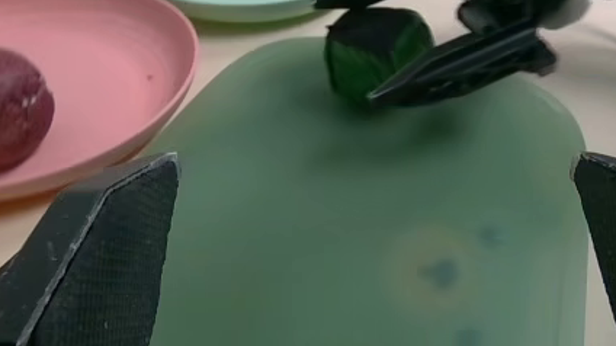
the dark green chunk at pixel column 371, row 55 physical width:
5 cm
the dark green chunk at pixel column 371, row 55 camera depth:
28 cm
